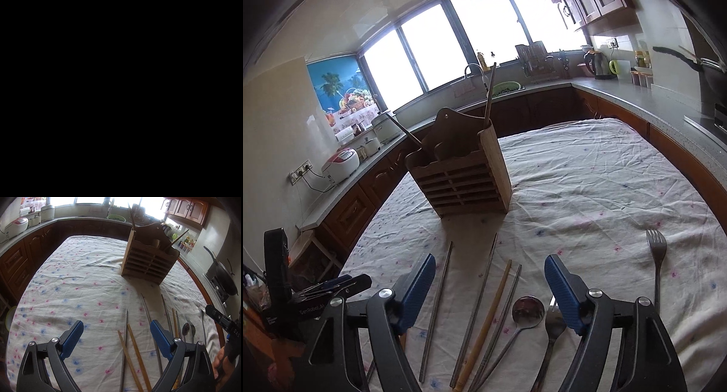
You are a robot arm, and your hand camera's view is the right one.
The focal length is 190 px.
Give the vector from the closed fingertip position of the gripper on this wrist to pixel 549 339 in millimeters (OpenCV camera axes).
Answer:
(57, 91, 10)

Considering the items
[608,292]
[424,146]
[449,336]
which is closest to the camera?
[608,292]

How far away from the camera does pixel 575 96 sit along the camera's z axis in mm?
1060

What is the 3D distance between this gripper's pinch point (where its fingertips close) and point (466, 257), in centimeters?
14.7

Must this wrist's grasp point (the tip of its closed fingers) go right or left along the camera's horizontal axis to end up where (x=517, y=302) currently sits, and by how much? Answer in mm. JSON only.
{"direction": "right", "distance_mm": 28}

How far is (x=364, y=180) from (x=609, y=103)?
145.2cm

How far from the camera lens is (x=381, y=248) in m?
0.36

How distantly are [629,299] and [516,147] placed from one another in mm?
453

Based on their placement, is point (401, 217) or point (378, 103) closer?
point (401, 217)

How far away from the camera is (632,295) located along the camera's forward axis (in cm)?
13.7

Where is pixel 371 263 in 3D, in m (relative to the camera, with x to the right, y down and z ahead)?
(-0.251, 0.121, 0.327)

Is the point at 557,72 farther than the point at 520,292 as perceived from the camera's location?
Yes

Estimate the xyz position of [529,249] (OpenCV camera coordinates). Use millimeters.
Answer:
(54, 57, 240)

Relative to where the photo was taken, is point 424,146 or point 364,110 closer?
point 424,146

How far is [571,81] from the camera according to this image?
41.65 inches

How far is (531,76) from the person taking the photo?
1344 mm

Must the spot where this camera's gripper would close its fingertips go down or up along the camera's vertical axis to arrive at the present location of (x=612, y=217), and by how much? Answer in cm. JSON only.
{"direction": "up", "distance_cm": 2.2}

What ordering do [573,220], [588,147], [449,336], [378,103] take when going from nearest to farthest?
[449,336], [573,220], [588,147], [378,103]

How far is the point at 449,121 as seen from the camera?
28.8 centimetres

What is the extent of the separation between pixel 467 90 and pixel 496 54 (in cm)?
52.3

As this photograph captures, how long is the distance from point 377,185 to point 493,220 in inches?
46.16

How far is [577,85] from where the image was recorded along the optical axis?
0.90 m

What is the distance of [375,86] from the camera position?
69.74 inches

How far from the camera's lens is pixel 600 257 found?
0.19 m

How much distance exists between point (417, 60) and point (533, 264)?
2.48 m

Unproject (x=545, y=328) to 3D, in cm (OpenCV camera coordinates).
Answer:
(5.8, 12.5, 15.5)

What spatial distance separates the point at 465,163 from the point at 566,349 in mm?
266
